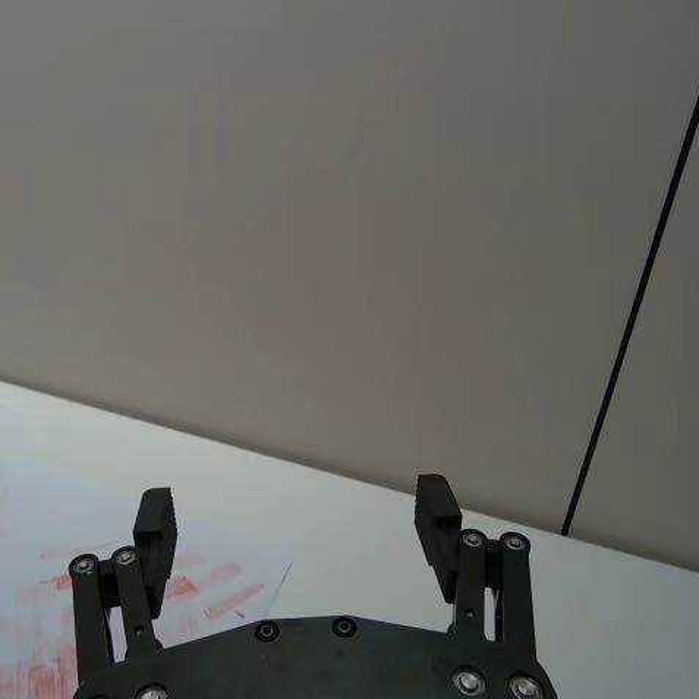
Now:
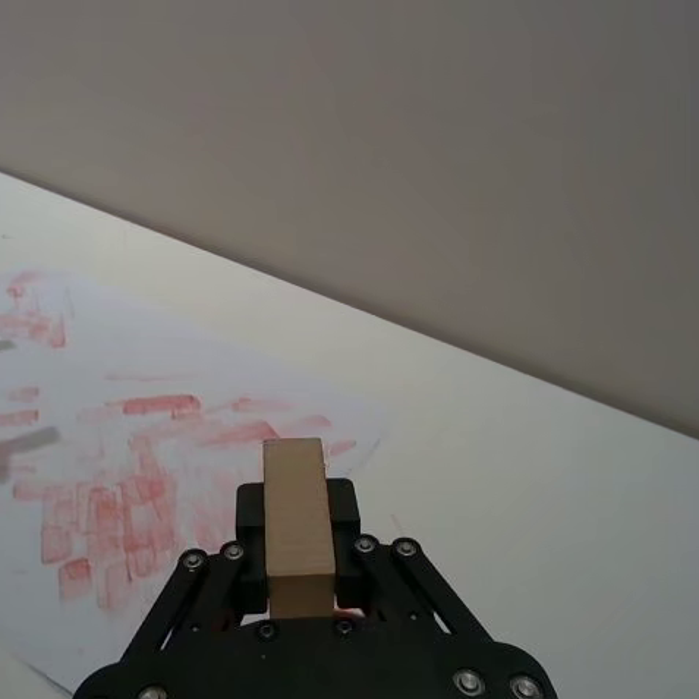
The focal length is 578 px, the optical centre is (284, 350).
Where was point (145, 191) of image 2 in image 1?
[67, 369]
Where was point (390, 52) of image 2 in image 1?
[257, 251]
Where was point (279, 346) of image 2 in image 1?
[193, 502]
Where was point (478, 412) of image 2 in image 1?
[367, 538]
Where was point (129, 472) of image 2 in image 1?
[65, 646]
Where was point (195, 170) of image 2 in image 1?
[109, 350]
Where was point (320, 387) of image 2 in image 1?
[230, 536]
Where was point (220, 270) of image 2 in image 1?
[139, 434]
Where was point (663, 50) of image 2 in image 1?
[452, 244]
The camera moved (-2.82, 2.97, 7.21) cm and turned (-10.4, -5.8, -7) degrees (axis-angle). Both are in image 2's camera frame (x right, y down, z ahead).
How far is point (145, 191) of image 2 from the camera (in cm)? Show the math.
Match in image 1: (67, 369)
Lens distortion: small
With the camera's turn undone = (67, 369) rotated by (10.4, 5.8, 7) degrees = (135, 242)
Parallax in y = 242 - 191 = 51 px
Pixels from centre = 242 - 350 = -108 px
Depth = (focal length × move down - pixels from centre × move ahead) / parallax = (578 × 2.97 - (-108) × 7.21) / 51 = (1716.66 - (-778.68)) / 51 = 2495.34 / 51 = 48.9 cm
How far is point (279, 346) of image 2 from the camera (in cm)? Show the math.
Match in image 1: (193, 502)
Lens distortion: small
With the camera's turn undone = (193, 502) rotated by (10.4, 5.8, 7) degrees = (243, 385)
Parallax in y = 385 - 346 = 39 px
Pixels from centre = 385 - 350 = 35 px
Depth = (focal length × move down - pixels from centre × move ahead) / parallax = (578 × 2.97 - 35 × 7.21) / 39 = (1716.66 - 252.35) / 39 = 1464.31 / 39 = 37.5 cm
